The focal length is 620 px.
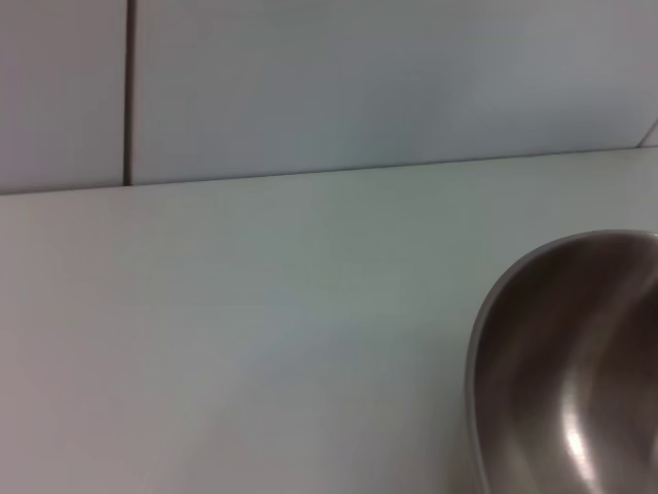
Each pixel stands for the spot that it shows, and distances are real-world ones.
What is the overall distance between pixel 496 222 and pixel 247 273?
169mm

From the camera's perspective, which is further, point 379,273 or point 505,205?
point 505,205

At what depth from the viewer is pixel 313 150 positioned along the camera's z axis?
14.72 inches

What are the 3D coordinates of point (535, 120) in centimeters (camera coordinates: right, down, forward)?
(14.6, -8.8, 43.2)

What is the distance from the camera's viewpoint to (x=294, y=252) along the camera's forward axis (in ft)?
1.10

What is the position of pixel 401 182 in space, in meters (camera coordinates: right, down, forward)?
(0.051, -0.043, 0.399)

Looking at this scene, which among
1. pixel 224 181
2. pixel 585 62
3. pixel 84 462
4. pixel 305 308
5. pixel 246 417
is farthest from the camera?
pixel 585 62

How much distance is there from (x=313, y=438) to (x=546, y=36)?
27.2cm

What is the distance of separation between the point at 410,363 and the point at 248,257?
9.8cm

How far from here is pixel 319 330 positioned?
302 mm

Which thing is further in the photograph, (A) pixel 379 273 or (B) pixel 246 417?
(A) pixel 379 273

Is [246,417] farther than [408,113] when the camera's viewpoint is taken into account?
No

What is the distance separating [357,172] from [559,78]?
14.5cm

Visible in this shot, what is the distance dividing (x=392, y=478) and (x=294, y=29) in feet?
0.70

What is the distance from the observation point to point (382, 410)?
0.916ft

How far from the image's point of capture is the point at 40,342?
0.26 meters

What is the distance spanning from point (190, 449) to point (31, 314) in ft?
0.30

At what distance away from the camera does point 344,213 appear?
366 millimetres

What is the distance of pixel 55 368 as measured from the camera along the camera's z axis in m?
0.26

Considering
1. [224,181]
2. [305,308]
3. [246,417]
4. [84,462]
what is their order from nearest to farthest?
1. [84,462]
2. [246,417]
3. [305,308]
4. [224,181]

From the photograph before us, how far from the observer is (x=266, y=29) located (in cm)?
30.4

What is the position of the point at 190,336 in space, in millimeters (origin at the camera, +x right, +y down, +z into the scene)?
(-59, 39, 283)

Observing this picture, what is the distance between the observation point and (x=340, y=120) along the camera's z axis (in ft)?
1.20
